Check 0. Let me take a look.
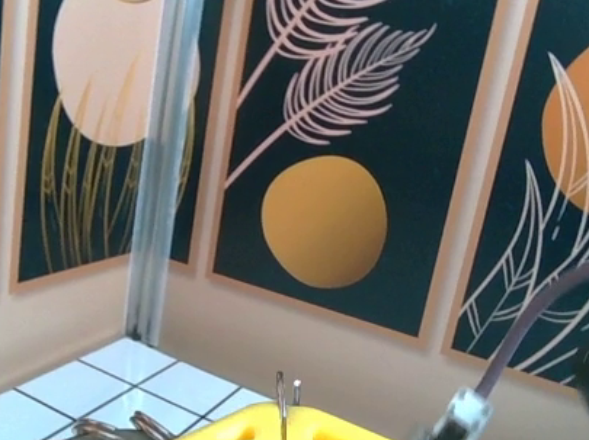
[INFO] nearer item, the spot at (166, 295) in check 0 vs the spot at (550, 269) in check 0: The spot at (550, 269) in check 0
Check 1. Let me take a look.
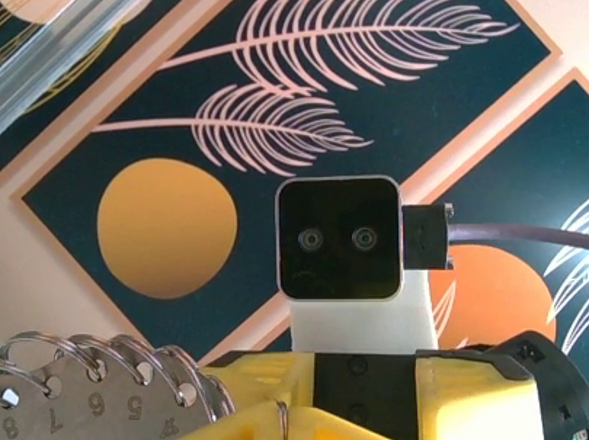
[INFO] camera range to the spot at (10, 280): 28.7 inches
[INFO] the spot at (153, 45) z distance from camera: 28.1 inches
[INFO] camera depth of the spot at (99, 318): 28.7 inches
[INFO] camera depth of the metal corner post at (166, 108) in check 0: 32.1 inches
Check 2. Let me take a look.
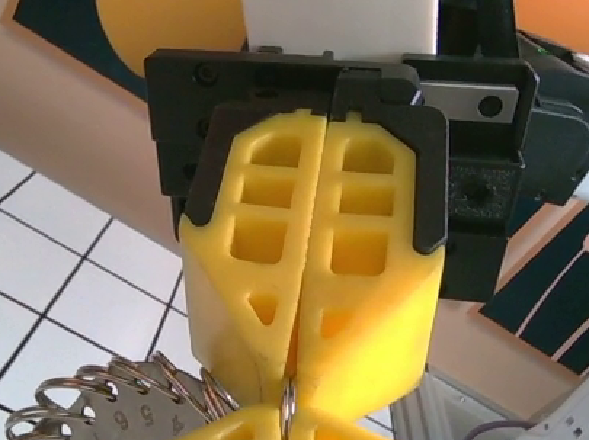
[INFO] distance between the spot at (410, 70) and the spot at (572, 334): 31.1 inches
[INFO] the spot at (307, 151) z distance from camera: 4.8 inches
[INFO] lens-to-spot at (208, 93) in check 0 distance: 32.1 inches
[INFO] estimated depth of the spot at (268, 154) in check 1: 28.3 inches
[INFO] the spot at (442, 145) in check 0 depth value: 27.6 inches
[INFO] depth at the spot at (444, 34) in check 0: 26.9 inches
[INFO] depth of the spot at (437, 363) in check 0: 28.9 inches
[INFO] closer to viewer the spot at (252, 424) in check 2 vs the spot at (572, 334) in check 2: The spot at (252, 424) in check 2
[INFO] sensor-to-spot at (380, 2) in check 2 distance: 5.7 inches
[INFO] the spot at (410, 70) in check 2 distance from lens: 5.7 inches
